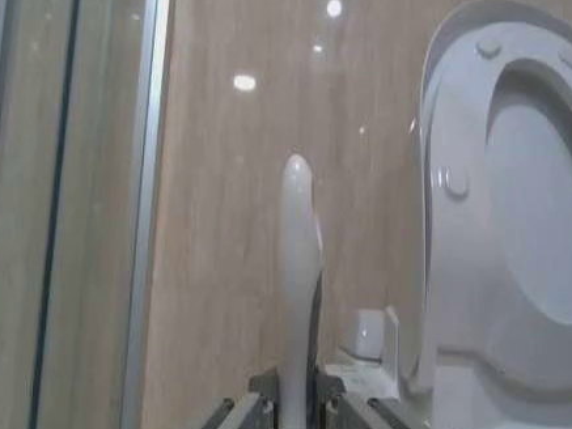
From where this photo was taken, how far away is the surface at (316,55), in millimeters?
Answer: About 949 millimeters.
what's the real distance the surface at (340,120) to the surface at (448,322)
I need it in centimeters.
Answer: About 48.9 centimeters.
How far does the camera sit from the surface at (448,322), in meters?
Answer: About 0.521 meters.
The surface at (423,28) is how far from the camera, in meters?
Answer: About 0.987 meters.
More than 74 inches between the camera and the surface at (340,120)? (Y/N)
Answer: N.
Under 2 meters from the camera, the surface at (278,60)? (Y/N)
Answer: Y.
